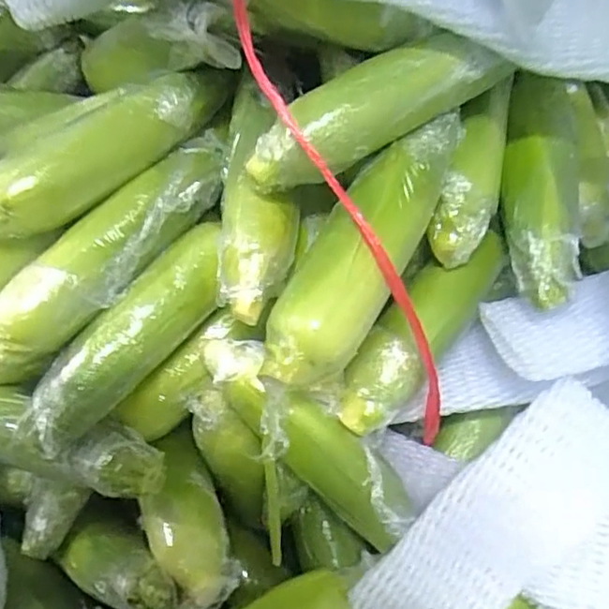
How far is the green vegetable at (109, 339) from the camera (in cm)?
40.4
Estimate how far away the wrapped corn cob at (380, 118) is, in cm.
37.0
